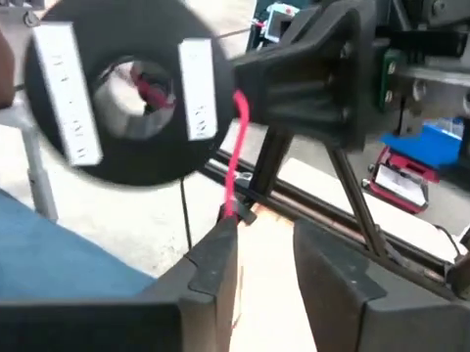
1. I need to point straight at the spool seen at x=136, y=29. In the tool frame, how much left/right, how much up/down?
4.0cm to the left / 6.4cm up
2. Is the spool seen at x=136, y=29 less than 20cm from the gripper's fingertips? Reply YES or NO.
YES
